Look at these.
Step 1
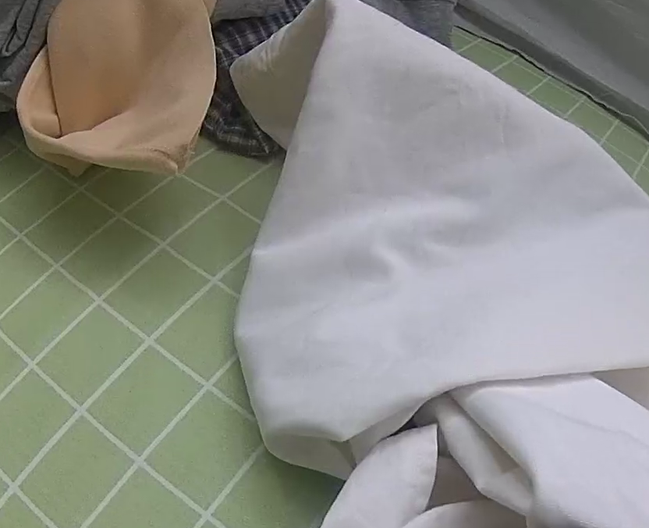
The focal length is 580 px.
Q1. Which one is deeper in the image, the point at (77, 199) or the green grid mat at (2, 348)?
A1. The point at (77, 199)

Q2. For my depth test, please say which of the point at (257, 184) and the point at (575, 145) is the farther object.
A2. The point at (257, 184)

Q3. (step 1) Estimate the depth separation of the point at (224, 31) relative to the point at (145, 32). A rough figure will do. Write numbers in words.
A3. Five centimetres

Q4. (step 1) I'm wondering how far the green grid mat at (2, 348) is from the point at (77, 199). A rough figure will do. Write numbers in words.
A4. Eleven centimetres

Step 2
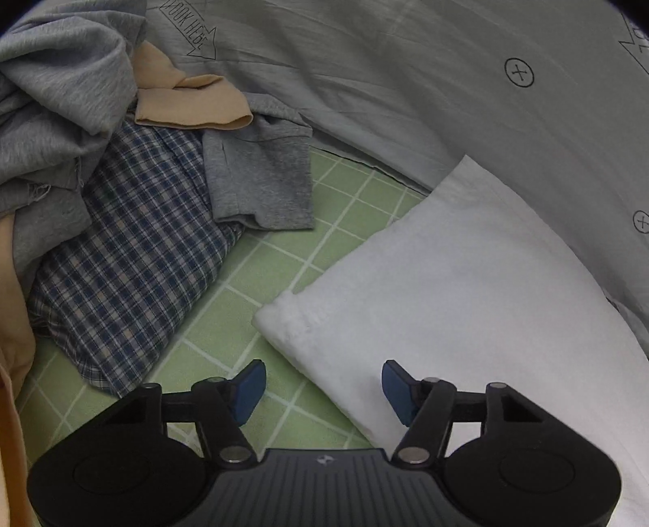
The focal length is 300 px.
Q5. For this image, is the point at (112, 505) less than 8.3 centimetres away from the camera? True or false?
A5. True

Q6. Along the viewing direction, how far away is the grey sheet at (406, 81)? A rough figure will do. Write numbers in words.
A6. Twenty-three centimetres

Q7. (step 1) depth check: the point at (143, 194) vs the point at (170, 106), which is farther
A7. The point at (143, 194)

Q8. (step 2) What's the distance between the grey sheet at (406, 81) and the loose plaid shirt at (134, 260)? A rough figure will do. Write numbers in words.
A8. Twenty-eight centimetres

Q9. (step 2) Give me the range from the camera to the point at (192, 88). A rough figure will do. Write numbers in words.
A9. Twenty-one centimetres

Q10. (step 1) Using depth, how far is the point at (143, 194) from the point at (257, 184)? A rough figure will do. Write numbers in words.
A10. Seven centimetres

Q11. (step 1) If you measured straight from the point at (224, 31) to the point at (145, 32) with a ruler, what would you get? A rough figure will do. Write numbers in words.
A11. Seven centimetres

